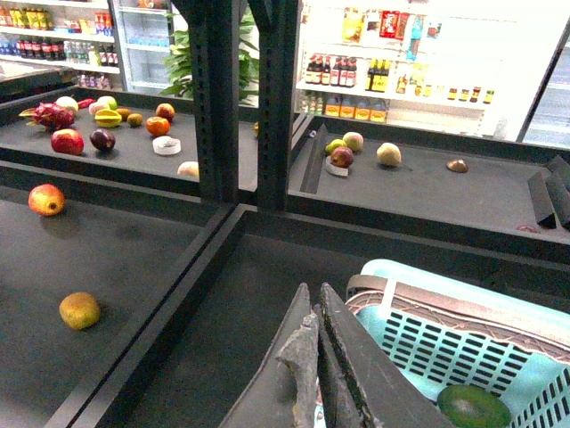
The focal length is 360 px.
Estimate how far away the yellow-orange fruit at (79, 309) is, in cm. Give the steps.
Real span ~ 6.9 cm
Opposite edges: (71, 293), (88, 327)
Apparent span = sqrt((88 - 71)**2 + (327 - 293)**2) = 38 px
Distance = focal length * real span / apparent span = 360 * 6.9 / 38 = 65.4 cm
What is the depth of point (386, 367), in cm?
6.7
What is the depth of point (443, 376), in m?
0.530
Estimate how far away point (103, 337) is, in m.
0.603
